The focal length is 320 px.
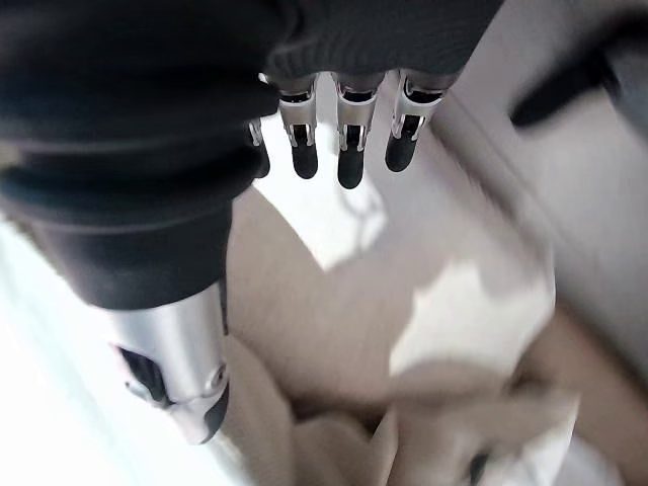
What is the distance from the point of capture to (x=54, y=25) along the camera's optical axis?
4.6 cm

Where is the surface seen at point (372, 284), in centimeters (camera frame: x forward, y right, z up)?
(39.3, 7.9, -3.2)

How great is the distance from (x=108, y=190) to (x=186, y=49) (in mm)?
28

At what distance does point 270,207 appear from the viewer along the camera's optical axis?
1.173 ft

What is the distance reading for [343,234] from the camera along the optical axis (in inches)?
15.02

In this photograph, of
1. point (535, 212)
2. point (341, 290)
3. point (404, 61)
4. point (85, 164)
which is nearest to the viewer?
point (85, 164)

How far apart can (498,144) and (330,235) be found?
0.455m

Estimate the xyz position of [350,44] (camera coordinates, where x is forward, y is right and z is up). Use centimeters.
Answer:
(7.4, 1.0, 5.0)

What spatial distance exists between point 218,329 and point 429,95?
117 mm

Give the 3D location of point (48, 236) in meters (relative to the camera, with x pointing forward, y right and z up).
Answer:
(0.062, -0.050, 0.004)

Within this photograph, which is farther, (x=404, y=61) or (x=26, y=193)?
(x=404, y=61)

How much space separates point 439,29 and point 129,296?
9.5 centimetres

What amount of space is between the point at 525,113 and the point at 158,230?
26.73 inches

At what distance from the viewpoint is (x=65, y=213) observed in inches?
2.24

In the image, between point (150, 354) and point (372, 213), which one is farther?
point (372, 213)

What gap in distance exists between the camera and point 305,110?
0.479 ft

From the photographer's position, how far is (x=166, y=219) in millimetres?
63

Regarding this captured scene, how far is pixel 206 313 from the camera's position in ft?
0.275

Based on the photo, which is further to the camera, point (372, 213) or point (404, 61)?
point (372, 213)

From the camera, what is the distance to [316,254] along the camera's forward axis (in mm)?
376

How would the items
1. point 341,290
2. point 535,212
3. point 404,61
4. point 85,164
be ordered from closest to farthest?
1. point 85,164
2. point 404,61
3. point 341,290
4. point 535,212

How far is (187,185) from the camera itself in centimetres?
6.3

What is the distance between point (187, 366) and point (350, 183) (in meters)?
0.142
